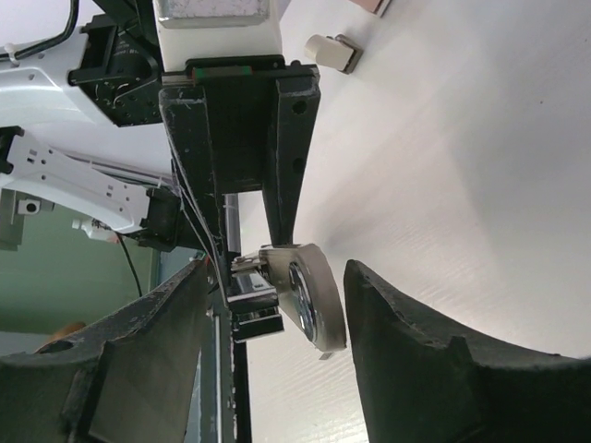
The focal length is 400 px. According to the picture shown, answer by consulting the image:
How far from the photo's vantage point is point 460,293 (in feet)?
0.84

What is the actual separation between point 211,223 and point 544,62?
215 millimetres

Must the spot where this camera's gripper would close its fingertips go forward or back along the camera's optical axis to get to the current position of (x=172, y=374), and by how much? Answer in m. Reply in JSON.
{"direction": "back", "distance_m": 0.052}

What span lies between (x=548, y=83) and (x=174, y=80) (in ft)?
0.68

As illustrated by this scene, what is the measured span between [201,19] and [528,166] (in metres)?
0.19

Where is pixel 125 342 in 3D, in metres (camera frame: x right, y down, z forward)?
(-0.032, 0.023, 0.074)

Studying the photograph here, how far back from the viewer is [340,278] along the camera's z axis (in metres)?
0.36

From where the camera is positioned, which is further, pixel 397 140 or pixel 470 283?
pixel 397 140

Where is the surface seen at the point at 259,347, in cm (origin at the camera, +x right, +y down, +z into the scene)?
(-4.4, 15.1, 47.3)

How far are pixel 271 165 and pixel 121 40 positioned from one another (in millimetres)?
149

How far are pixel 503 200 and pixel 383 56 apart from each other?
0.20m

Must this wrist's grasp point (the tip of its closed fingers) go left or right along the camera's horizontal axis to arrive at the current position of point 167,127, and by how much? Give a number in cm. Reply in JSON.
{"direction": "left", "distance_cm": 5.3}

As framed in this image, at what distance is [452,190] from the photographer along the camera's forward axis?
27.6 cm

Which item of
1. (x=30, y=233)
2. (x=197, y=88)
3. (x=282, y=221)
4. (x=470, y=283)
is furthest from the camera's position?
(x=30, y=233)

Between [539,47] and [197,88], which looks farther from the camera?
[539,47]

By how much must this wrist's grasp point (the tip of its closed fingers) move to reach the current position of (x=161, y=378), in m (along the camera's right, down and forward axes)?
(-0.022, 0.018, -0.061)

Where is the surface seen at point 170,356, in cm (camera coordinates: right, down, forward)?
(-3.0, 3.3, 9.5)

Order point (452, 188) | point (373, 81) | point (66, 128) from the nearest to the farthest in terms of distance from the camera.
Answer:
point (452, 188) → point (373, 81) → point (66, 128)

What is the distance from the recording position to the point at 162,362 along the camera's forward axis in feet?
0.29

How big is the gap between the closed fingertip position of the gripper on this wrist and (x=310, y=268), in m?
0.02

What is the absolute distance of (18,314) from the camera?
145.9 centimetres

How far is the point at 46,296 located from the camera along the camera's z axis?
4.769ft

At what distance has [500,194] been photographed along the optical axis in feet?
0.80

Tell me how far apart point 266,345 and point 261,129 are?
12.17 inches

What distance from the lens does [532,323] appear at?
214mm

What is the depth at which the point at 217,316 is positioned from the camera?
598mm
